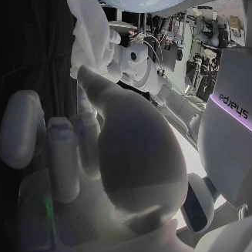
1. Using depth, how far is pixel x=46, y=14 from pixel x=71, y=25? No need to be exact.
20in
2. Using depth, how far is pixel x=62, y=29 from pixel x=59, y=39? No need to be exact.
4in
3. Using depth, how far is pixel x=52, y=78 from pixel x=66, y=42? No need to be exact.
16in
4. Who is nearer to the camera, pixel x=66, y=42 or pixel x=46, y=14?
pixel x=46, y=14
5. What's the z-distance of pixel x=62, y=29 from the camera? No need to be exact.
26in
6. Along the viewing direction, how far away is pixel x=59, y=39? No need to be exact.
26in
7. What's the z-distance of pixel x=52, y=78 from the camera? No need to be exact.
28in
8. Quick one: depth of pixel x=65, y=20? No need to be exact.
27in
